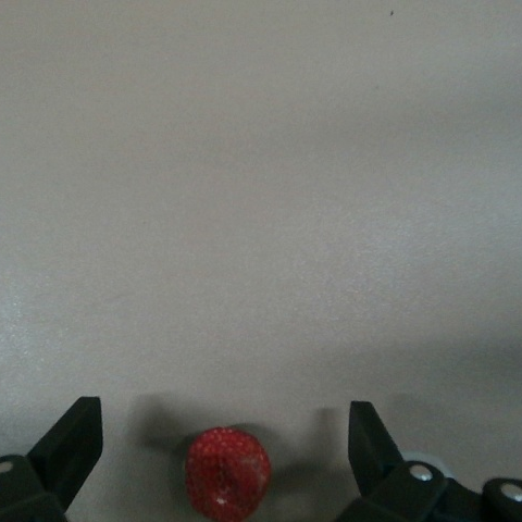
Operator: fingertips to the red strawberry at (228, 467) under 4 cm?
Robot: Yes
